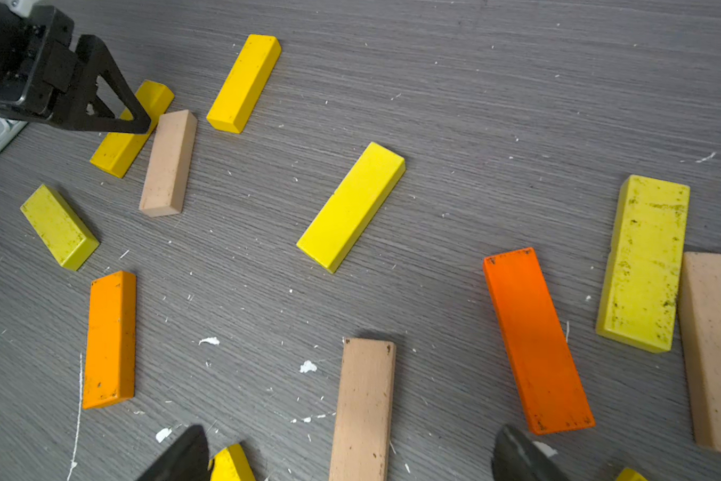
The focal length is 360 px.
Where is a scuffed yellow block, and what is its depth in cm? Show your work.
Location: (69, 240)
Opposite edges: (42, 241), (75, 214)
Apparent span = √((75 - 42)² + (241 - 214)²) = 43 px
Actual span ≈ 3.6 cm
Depth = focal length · actual span / apparent span = 360 · 3.6 / 43 = 30.1 cm
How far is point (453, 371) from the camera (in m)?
0.206
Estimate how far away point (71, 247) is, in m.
0.299
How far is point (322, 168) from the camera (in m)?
0.279
